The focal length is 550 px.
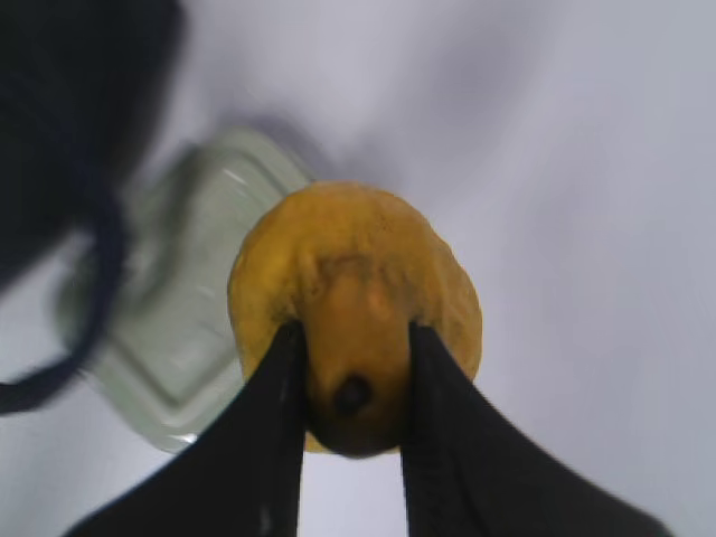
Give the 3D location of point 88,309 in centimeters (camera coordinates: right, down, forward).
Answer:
(-11.8, 2.7, 24.0)

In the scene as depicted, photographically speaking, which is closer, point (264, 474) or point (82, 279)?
point (264, 474)

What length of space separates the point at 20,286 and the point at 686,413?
0.37 meters

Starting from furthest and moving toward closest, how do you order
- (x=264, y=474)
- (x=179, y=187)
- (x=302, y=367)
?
1. (x=179, y=187)
2. (x=302, y=367)
3. (x=264, y=474)

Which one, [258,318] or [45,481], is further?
[45,481]

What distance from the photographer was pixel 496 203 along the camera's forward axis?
0.29 m

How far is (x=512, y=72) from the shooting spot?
286 mm

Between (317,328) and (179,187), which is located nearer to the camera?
(317,328)

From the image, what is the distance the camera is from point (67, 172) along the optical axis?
257 mm

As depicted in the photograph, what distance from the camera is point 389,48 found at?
0.28m

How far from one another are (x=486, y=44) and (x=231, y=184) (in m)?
0.15

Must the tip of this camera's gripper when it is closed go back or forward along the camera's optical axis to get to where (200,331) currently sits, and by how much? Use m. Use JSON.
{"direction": "forward", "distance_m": 0.122}

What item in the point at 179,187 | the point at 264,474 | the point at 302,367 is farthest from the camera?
the point at 179,187

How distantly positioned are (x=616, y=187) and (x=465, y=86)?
0.10m

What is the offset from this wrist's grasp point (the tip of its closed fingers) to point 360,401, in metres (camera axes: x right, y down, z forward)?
(0.001, 0.001, -0.024)

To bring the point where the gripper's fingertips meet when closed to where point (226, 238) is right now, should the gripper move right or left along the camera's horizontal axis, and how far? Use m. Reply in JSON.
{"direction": "left", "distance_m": 0.057}

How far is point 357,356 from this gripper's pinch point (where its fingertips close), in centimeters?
2.4

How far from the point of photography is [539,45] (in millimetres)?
285

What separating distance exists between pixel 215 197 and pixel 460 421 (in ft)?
0.58

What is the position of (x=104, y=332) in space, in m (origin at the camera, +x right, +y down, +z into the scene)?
(-0.111, 0.037, 0.240)

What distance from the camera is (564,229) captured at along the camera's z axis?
0.30 metres

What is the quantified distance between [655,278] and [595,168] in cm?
6.8

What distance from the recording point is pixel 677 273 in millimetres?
299

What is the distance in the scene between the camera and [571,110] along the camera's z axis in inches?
11.38

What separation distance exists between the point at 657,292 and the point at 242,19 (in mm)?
262

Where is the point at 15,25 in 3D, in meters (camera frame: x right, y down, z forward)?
(-0.138, -0.089, 0.220)

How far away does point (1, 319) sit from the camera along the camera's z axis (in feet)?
0.98
